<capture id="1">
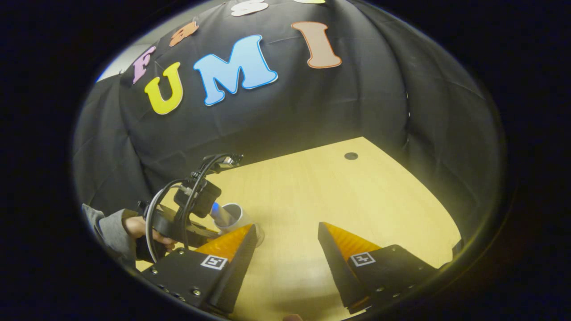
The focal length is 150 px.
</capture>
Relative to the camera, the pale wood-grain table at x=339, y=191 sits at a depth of 14.8in.
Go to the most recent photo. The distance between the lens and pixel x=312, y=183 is 17.4in.
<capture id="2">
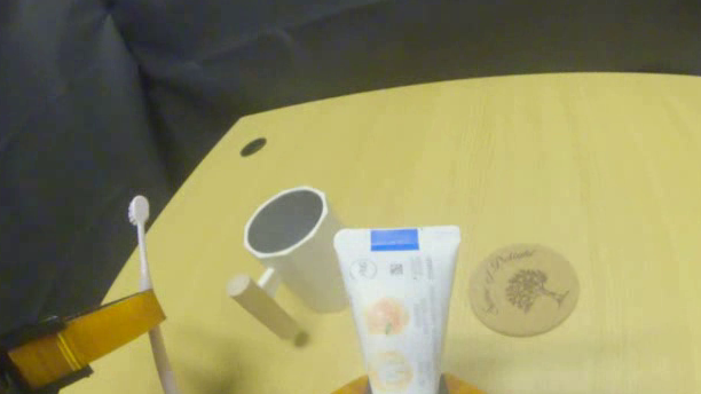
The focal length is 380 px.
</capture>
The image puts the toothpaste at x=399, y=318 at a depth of 4.1in.
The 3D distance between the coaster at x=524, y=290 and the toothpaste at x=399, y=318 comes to 7.7in.
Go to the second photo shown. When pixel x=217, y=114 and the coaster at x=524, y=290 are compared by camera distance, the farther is pixel x=217, y=114.
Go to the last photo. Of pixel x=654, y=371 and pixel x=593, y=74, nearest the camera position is pixel x=654, y=371.
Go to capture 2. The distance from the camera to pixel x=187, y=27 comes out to 28.5in.
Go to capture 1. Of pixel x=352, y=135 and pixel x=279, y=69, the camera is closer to pixel x=279, y=69.
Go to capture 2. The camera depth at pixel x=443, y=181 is 16.0in.
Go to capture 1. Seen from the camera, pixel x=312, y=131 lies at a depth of 23.5in.
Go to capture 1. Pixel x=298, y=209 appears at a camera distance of 14.2in.
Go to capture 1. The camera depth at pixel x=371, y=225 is 9.9in.
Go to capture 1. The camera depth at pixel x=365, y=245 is 3.4in.
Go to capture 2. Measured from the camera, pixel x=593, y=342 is 7.9in away.
